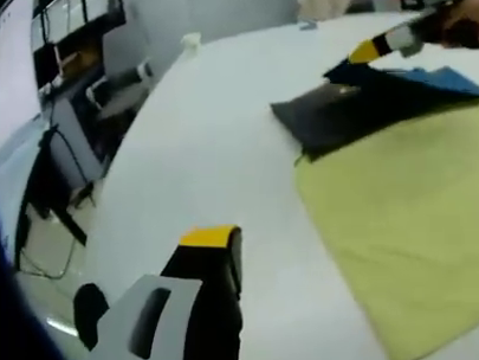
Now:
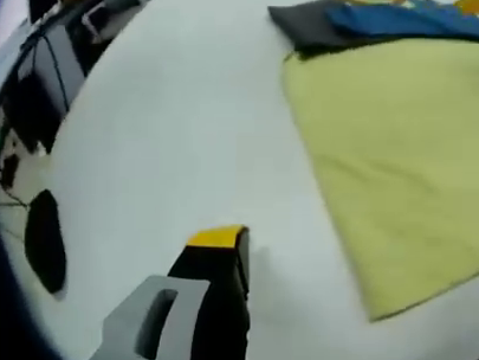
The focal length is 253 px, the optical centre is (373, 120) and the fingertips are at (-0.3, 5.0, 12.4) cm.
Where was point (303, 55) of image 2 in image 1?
[311, 156]
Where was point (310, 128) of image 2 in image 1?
[327, 226]
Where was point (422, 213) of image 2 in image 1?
[431, 284]
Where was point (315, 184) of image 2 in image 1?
[339, 273]
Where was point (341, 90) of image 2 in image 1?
[349, 188]
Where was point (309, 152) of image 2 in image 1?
[329, 247]
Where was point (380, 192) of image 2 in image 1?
[393, 272]
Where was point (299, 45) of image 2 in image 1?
[307, 146]
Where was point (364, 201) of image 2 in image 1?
[381, 282]
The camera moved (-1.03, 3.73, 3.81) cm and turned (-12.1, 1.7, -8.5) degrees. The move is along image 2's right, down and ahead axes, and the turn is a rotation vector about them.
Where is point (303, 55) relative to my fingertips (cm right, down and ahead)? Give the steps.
Same point in image 1: (311, 156)
Lens distortion: too large to triangulate
Estimated depth ≈ 26.5 cm
Right of the camera ≈ -7.7 cm
Down from the camera ≈ -7.2 cm
From the fingertips = (right, down, depth) − fingertips = (-7.7, -7.2, 26.5) − (-0.3, 5.0, 12.4) = (-7.4, -12.2, 14.1) cm
Is that point where the fingertips would close? no
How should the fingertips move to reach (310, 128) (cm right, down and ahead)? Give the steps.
Same point in image 1: (327, 226)
Lens distortion: too large to triangulate
Estimated depth ≈ 19.7 cm
Right of the camera = (x − centre x) × depth / focal length = (310 − 373) × 19.7 / 253 = -4.9 cm
Down from the camera = (y − centre y) × depth / focal length = (128 − 120) × 19.7 / 253 = 0.6 cm
From the fingertips = (right, down, depth) − fingertips = (-4.9, 0.6, 19.7) − (-0.3, 5.0, 12.4) = (-4.6, -4.4, 7.3) cm
Is that point where the fingertips would close? no
